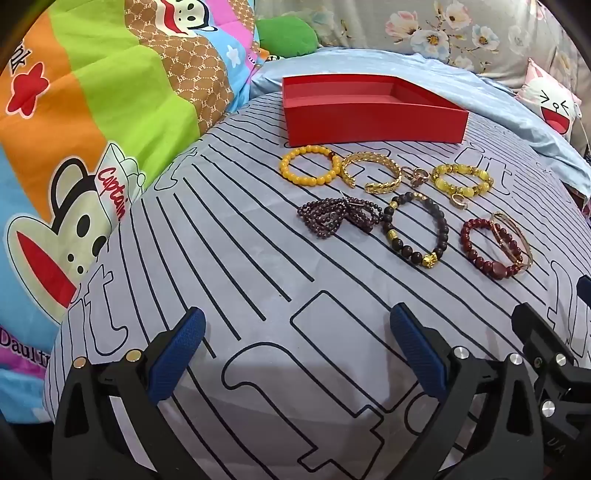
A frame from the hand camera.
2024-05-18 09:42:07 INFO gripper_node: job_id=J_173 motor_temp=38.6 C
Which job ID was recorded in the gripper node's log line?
The recorded job ID was J_173.
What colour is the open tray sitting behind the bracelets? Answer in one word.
Red
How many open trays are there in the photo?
Just one
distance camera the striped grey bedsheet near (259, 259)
15.3 cm
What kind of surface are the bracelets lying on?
They are lying on a pale fabric surface printed with dark lines.
